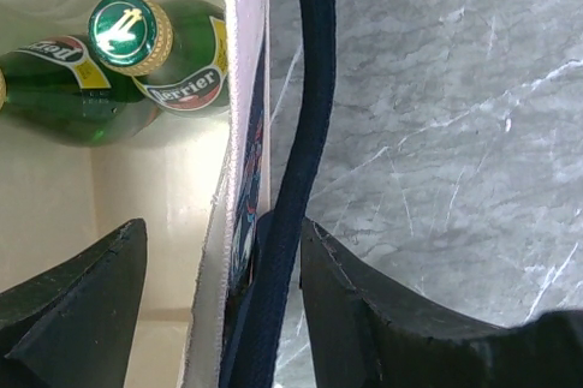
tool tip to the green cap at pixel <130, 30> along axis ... 2.3 in
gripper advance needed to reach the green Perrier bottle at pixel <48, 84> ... 3.5 in
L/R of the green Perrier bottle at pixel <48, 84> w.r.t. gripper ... left
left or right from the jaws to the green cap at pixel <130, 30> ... left
